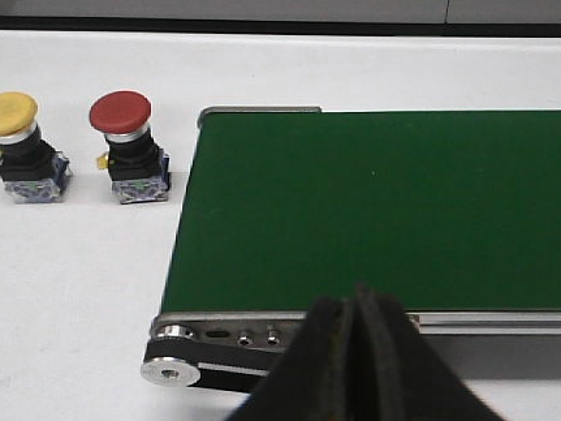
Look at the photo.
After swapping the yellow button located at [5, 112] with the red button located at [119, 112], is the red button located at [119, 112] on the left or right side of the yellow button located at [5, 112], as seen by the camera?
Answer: left
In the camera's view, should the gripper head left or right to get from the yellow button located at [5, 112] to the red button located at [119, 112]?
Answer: right
